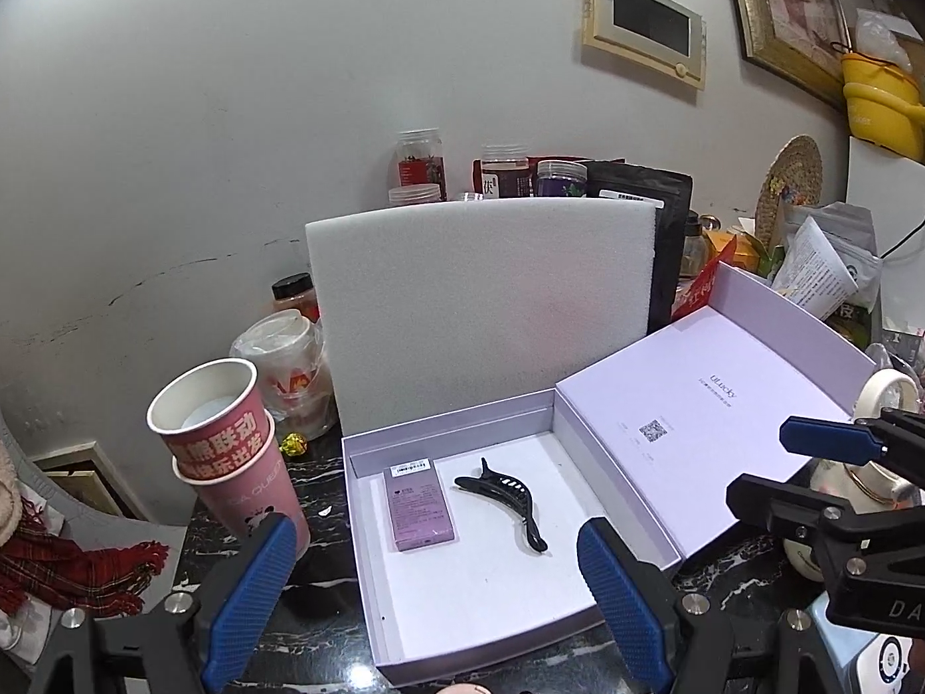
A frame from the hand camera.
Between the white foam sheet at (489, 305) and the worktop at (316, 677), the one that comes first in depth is the worktop.
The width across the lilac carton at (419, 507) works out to 0.051 m.
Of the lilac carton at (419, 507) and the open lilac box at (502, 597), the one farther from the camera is the lilac carton.
